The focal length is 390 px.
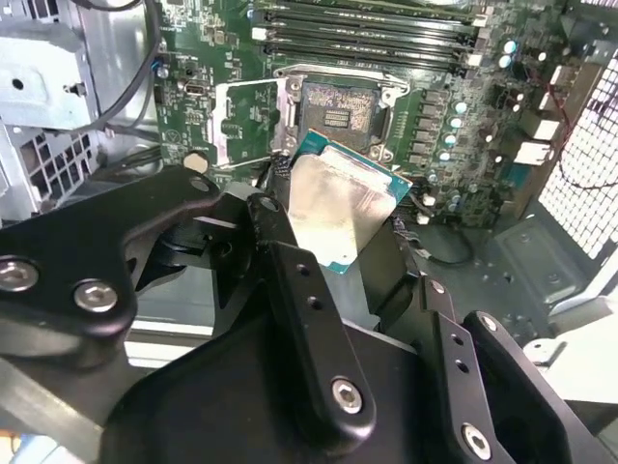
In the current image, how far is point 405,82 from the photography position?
28.5 centimetres

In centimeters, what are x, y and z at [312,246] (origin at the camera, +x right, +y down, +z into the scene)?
(0.2, 0.7, 15.8)

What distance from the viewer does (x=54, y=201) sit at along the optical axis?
28.3cm

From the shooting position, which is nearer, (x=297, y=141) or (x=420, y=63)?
(x=420, y=63)

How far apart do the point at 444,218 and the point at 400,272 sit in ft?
0.82

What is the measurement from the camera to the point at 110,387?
0.191ft

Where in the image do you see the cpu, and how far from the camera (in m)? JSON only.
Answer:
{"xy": [340, 207], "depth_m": 0.147}

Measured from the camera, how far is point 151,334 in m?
0.23

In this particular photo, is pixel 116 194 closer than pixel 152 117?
Yes

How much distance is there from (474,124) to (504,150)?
0.03 m

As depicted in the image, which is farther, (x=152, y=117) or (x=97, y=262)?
(x=152, y=117)

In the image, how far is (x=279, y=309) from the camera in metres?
0.08

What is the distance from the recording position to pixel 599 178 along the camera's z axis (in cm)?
24.1

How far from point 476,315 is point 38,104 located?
0.823ft

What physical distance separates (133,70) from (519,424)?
32.8 cm

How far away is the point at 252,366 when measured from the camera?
0.221ft

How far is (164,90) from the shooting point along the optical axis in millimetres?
293

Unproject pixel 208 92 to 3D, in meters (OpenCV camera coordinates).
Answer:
(-0.076, -0.106, 0.293)
